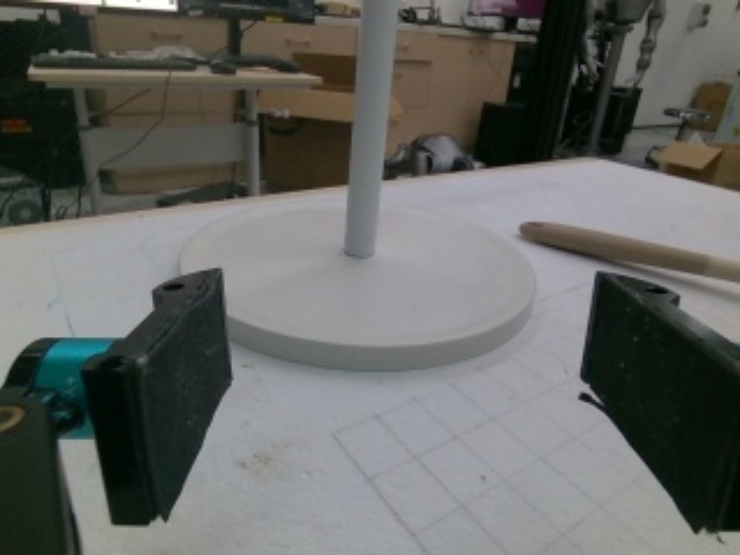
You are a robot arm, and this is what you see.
Prompt: How far into the scene is the point at x=197, y=322, counting from the camera (centimeters)?
Response: 8.4

Prompt: The point at x=324, y=98 is how far from the camera (centimeters)?
Response: 218.6

Prompt: Depth of the spatula handle seen at x=676, y=262 from the viewer (centimeters)?
Response: 32.8

Prompt: Is the gap between the camera and the point at x=565, y=54 smaller than 56 centimetres?
Response: No.

Prompt: What's the range from the camera to the point at x=493, y=454 (centimeters)?
Response: 18.2

